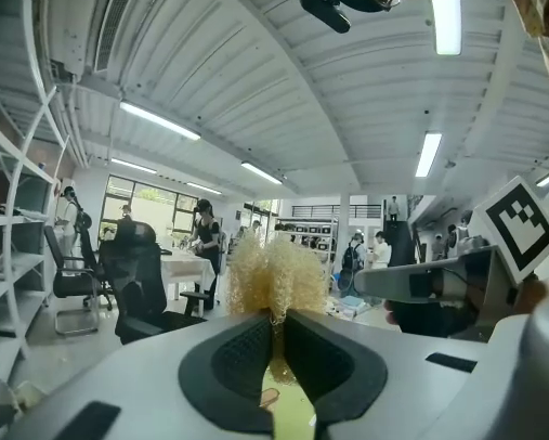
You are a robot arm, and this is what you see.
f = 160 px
Input: I want the one farther from the camera, the spot at pixel [143, 177] or the scrubber near [276, 275].
[1] the scrubber near [276, 275]
[2] the spot at pixel [143, 177]
Output: [2] the spot at pixel [143, 177]
Input: I want the one farther from the camera, the spot at pixel [360, 262] or the spot at pixel [184, 156].
[1] the spot at pixel [360, 262]
[2] the spot at pixel [184, 156]
Output: [2] the spot at pixel [184, 156]
Input: I want the one farther from the camera, the spot at pixel [206, 162] or the spot at pixel [143, 283].
[1] the spot at pixel [206, 162]
[2] the spot at pixel [143, 283]
Output: [1] the spot at pixel [206, 162]
